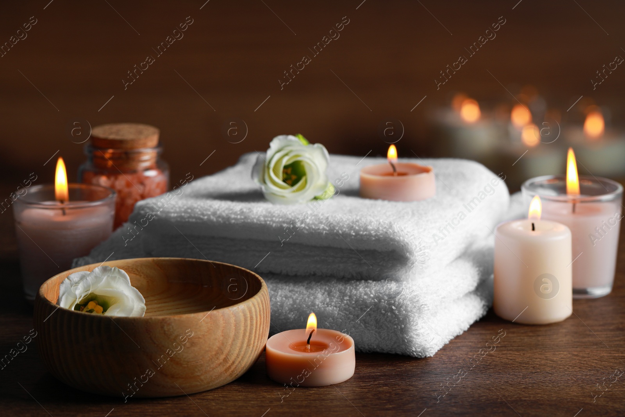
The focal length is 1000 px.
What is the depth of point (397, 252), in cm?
47.6
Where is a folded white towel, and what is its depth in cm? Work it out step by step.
Pixel: (340, 251)
Endpoints: (78, 260), (490, 267)
Apparent span = sqrt((490 - 78)^2 + (267 - 260)^2) = 412 px
Physical span ≈ 20.6 cm
Depth = focal length * physical span / apparent span = 1000 * 20.6 / 412 = 50.0 cm
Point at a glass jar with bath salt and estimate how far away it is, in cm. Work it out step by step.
Pixel: (125, 164)
Endpoints: (111, 123), (139, 199)
Apparent span = sqrt((139 - 111)^2 + (199 - 123)^2) = 81 px
Physical span ≈ 4.9 cm
Depth = focal length * physical span / apparent span = 1000 * 4.9 / 81 = 60.5 cm
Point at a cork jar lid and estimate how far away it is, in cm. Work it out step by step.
Pixel: (124, 136)
Endpoints: (91, 136), (158, 135)
Apparent span = sqrt((158 - 91)^2 + (136 - 135)^2) = 67 px
Physical span ≈ 4.1 cm
Depth = focal length * physical span / apparent span = 1000 * 4.1 / 67 = 61.2 cm
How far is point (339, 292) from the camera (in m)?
0.49
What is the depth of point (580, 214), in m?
0.55
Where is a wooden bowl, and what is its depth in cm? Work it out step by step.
Pixel: (162, 340)
Endpoints: (40, 349), (268, 314)
Apparent span = sqrt((268 - 40)^2 + (349 - 314)^2) = 231 px
Physical span ≈ 9.9 cm
Depth = focal length * physical span / apparent span = 1000 * 9.9 / 231 = 42.9 cm
